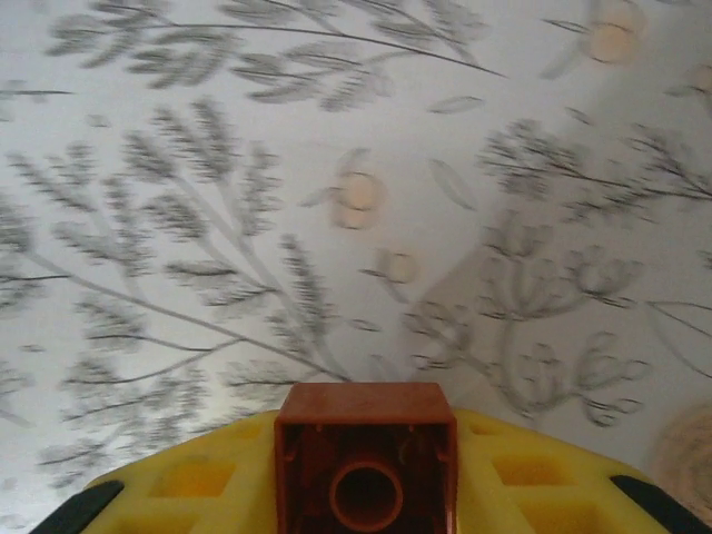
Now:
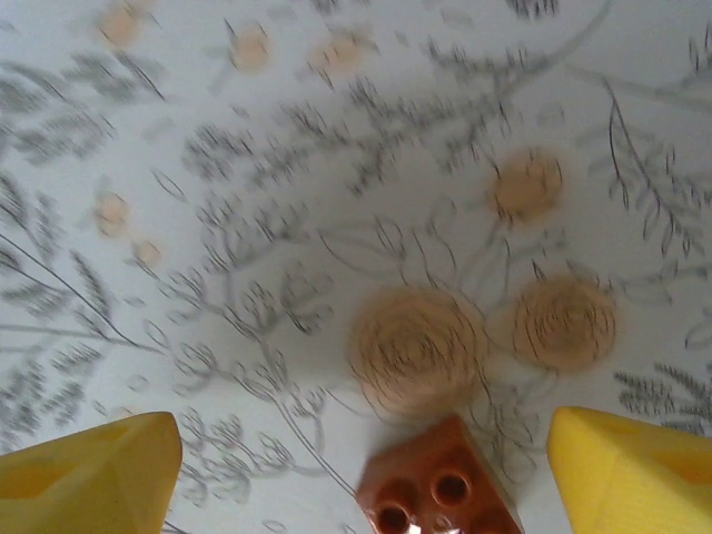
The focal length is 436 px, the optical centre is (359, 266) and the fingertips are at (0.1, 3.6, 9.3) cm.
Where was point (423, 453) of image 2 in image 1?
out of view
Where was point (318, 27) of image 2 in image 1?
out of view
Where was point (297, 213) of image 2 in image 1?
[626, 270]
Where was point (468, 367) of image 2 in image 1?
out of view
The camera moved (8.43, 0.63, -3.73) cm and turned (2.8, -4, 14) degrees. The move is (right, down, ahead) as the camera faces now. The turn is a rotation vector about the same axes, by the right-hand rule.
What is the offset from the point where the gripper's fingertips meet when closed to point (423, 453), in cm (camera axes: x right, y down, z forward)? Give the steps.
In image 1: out of view, so can't triangulate
Depth by eye ≈ 10.8 cm
Right of the camera = (x - centre x) · depth / focal length = (423 - 359) · 10.8 / 436 = 1.6 cm
Down from the camera = (y - centre y) · depth / focal length = (453 - 266) · 10.8 / 436 = 4.6 cm
From the fingertips = (right, down, depth) - fingertips = (1.6, 4.6, 10.8) - (0.1, 3.6, 9.3) = (1.5, 1.0, 1.5) cm
Between the fingers? maybe
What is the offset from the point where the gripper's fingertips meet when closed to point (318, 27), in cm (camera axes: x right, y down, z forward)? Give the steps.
In image 1: out of view, so can't triangulate
Depth by eye ≈ 13.0 cm
Right of the camera = (x - centre x) · depth / focal length = (318 - 359) · 13.0 / 436 = -1.2 cm
Down from the camera = (y - centre y) · depth / focal length = (27 - 266) · 13.0 / 436 = -7.1 cm
From the fingertips = (right, down, depth) - fingertips = (-1.2, -7.1, 13.0) - (0.1, 3.6, 9.3) = (-1.3, -10.7, 3.7) cm
Between the fingers? no
